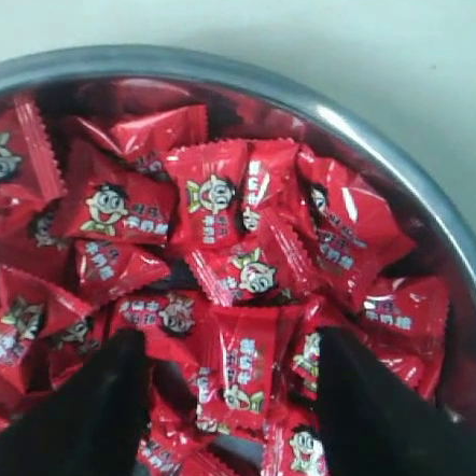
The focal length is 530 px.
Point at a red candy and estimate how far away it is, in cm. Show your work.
Location: (206, 171)
Opposite edges: (205, 144), (215, 247)
Size in the image = √((215 - 205)² + (247 - 144)²) = 103 px
True size ≈ 3.5 cm
Depth = focal length · true size / size in the image = 530 · 3.5 / 103 = 18.0 cm
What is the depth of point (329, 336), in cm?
11.0
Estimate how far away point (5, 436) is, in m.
0.074
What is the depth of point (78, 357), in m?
0.176
